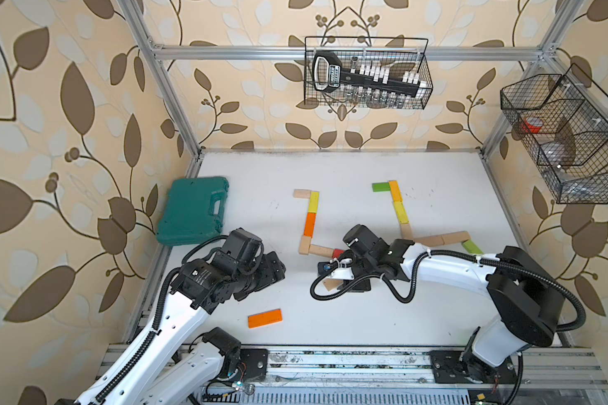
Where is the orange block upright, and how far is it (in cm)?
(308, 228), 100.6 cm
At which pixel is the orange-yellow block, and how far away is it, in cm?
(394, 186), 110.1 cm
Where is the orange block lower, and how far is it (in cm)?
(274, 316), 83.0 cm
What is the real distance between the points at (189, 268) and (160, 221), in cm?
55.2
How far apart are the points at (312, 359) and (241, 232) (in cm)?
42.4
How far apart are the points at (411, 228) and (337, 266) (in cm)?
38.1
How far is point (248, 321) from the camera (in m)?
0.822
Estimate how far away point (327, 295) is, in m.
0.625
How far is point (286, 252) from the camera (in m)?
0.951
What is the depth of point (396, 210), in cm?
104.2
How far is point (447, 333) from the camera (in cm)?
80.3
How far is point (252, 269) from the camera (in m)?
0.588
